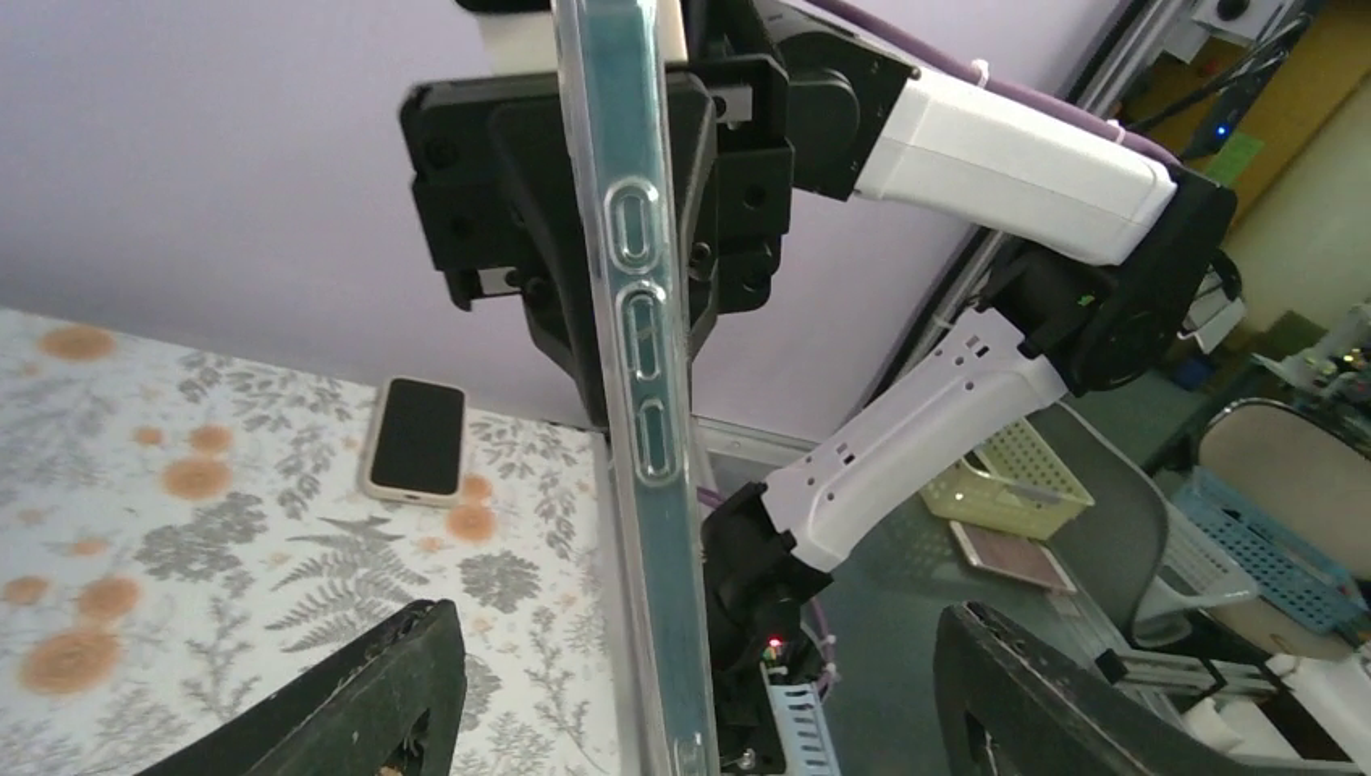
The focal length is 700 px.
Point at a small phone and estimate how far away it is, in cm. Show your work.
Pixel: (416, 440)
Endpoints: (369, 435), (463, 448)
Span in the image = √((463 − 369)² + (448 − 435)²) = 95 px
Physical span ≈ 7.7 cm
Depth = focal length × physical span / span in the image = 700 × 7.7 / 95 = 56.7 cm
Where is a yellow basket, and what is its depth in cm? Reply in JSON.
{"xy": [1011, 492], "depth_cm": 83.3}
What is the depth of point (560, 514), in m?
0.62
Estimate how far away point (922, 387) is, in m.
0.45
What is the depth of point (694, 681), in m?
0.12
